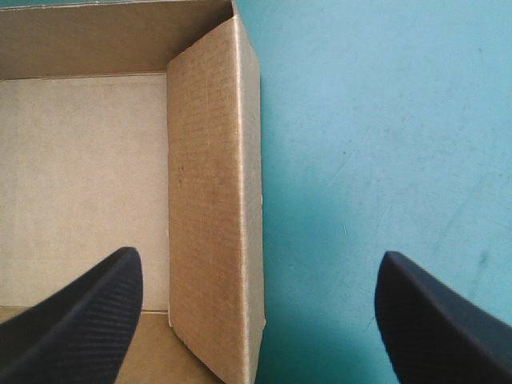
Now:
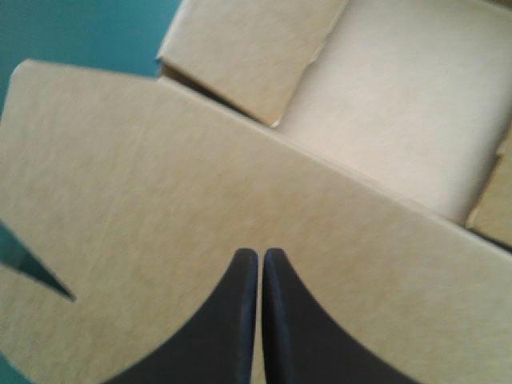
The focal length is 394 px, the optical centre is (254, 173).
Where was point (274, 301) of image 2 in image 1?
on the gripper
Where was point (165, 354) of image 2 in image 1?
on the gripper
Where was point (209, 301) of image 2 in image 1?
on the gripper
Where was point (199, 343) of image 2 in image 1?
on the gripper
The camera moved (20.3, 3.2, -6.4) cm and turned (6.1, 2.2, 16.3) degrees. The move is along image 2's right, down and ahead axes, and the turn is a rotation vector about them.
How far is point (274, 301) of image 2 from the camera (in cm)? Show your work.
In image 1: it moves with the camera, so can't triangulate
Depth by eye ~ 8.9 cm
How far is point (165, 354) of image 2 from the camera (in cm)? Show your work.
In image 1: it moves with the camera, so can't triangulate
Depth by eye ~ 6.7 cm
